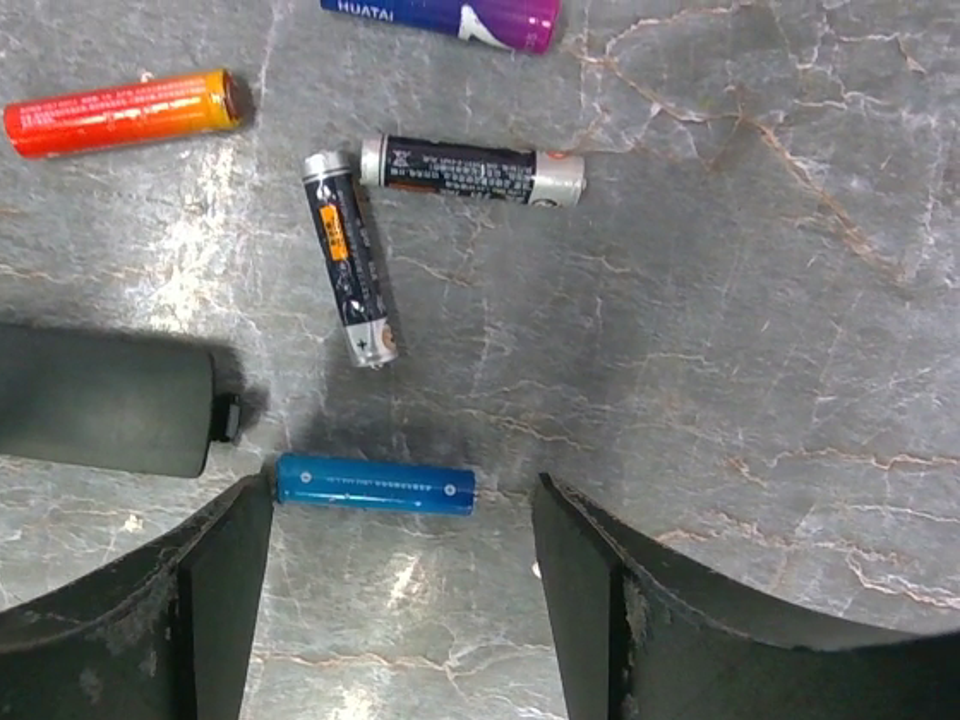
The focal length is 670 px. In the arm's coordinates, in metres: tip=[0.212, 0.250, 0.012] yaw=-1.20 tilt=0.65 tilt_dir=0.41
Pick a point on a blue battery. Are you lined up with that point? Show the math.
Blue battery: pixel (326, 480)
Spot straight below the gripper: (398, 494)
Gap right in the image ≈ -0.015 m
Gap up in the image ≈ 0.005 m
Image right, in the arm's axes = (cos(yaw), sin(yaw)) = (cos(-1.20), sin(-1.20)) = (0.362, -0.932)
Image up, in the arm's axes = (-sin(yaw), cos(yaw)) = (0.932, 0.362)
Move = gap right · image right + gap up · image up = -0.015 · (0.362, -0.932) + 0.005 · (0.932, 0.362) = (-0.001, 0.016) m
New position = tip + move = (0.212, 0.250) + (-0.001, 0.016) = (0.211, 0.266) m
Distance to move = √((-0.001)² + 0.016²) = 0.016 m
Lined up (within 0.02 m)? 0.016 < 0.02, so yes
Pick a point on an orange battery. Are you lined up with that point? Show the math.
Orange battery: pixel (174, 107)
Spot straight below the gripper: (398, 494)
Gap right in the image ≈ -0.041 m
Gap up in the image ≈ 0.079 m
Image right, in the arm's axes = (cos(yaw), sin(yaw)) = (cos(-1.20), sin(-1.20)) = (0.362, -0.932)
Image up, in the arm's axes = (-sin(yaw), cos(yaw)) = (0.932, 0.362)
Move = gap right · image right + gap up · image up = -0.041 · (0.362, -0.932) + 0.079 · (0.932, 0.362) = (0.059, 0.067) m
New position = tip + move = (0.212, 0.250) + (0.059, 0.067) = (0.271, 0.317) m
Distance to move = √(0.059² + 0.067²) = 0.089 m
Lined up (within 0.02 m)? 0.089 ≥ 0.02, so no
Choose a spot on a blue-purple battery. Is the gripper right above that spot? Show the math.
Blue-purple battery: pixel (508, 24)
Spot straight below the gripper: (398, 494)
Gap right in the image ≈ 0.021 m
Gap up in the image ≈ 0.092 m
Image right, in the arm's axes = (cos(yaw), sin(yaw)) = (cos(-1.20), sin(-1.20)) = (0.362, -0.932)
Image up, in the arm's axes = (-sin(yaw), cos(yaw)) = (0.932, 0.362)
Move = gap right · image right + gap up · image up = 0.021 · (0.362, -0.932) + 0.092 · (0.932, 0.362) = (0.093, 0.014) m
New position = tip + move = (0.212, 0.250) + (0.093, 0.014) = (0.305, 0.264) m
Distance to move = √(0.093² + 0.014²) = 0.094 m
Lined up (within 0.02 m)? 0.094 ≥ 0.02, so no
